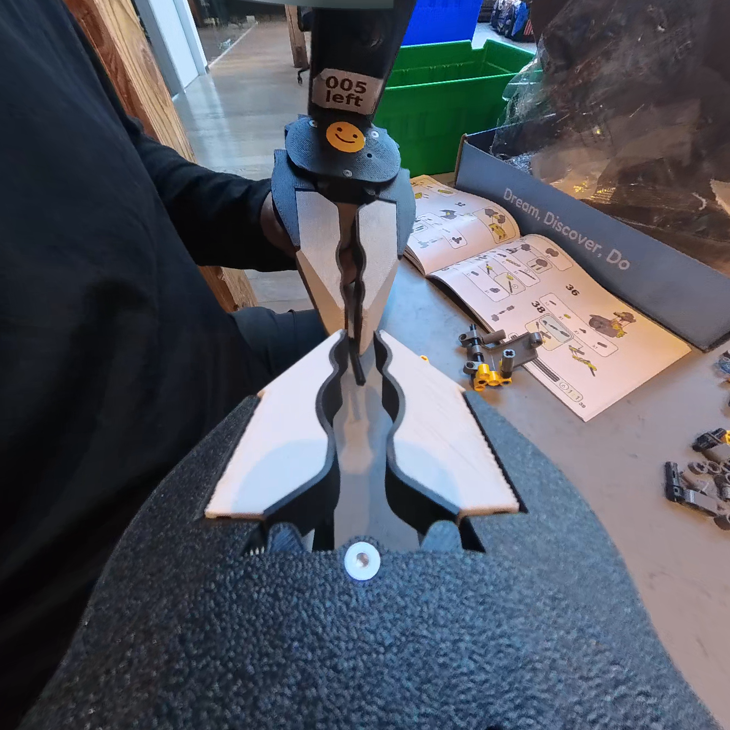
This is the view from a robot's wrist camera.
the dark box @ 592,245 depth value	28 centimetres
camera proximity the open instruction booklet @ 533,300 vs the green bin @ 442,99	the open instruction booklet
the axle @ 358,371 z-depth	17 centimetres
